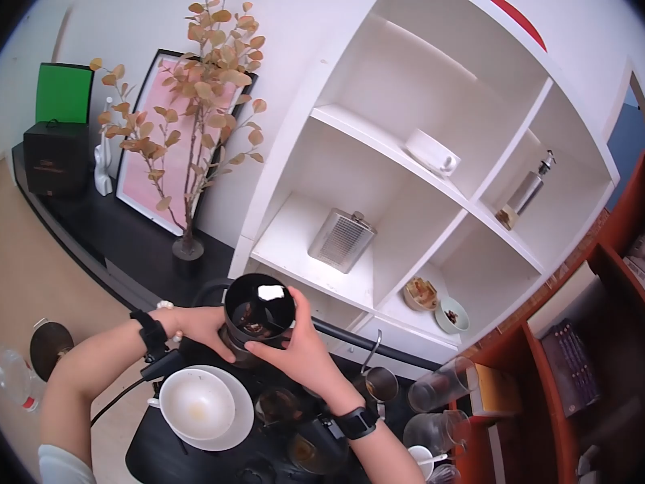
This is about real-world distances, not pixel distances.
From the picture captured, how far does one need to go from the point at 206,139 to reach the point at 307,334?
0.640 metres

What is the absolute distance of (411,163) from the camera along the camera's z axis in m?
0.406

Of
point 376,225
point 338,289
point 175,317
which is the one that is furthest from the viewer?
point 376,225

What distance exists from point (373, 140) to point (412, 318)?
507 mm

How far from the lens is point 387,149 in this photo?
0.402m

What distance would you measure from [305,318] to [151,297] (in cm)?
74.2

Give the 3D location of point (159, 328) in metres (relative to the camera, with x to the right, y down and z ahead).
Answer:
(-0.212, 0.111, 0.256)

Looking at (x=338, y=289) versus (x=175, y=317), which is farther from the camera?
(x=338, y=289)

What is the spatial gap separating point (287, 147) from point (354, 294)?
1.287 feet

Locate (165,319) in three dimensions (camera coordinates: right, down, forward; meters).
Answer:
(-0.205, 0.100, 0.265)

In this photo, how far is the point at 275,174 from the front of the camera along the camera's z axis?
1.505 ft

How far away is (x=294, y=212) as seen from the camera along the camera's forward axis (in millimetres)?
838

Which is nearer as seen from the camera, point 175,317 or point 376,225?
point 175,317

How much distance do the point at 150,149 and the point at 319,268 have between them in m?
0.593

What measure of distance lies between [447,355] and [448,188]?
21.75 inches

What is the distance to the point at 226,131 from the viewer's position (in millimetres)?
622

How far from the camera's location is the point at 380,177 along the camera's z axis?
849mm

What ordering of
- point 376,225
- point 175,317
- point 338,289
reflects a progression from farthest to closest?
point 376,225, point 338,289, point 175,317

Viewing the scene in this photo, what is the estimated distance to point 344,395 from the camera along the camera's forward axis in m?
0.233

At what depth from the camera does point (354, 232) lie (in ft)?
1.979

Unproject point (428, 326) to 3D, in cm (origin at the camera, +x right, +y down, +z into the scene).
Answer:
(31.9, 25.5, 67.0)

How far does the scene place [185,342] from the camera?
43.1 centimetres

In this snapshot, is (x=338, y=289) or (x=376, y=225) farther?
(x=376, y=225)
